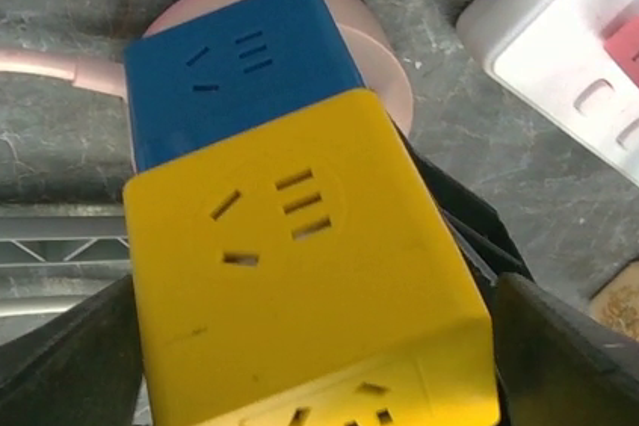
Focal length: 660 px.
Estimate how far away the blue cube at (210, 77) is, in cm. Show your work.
Actual span ~ 5.7 cm
Edge pixels: (129, 109), (337, 28)
Span in pixels = sqrt((337 - 129)**2 + (109 - 28)**2) = 223 px
Depth = focal length * actual span / span in pixels = 660 * 5.7 / 223 = 16.9 cm
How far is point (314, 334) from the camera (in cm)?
11.2
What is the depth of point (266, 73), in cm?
16.1
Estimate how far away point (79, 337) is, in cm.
10.6
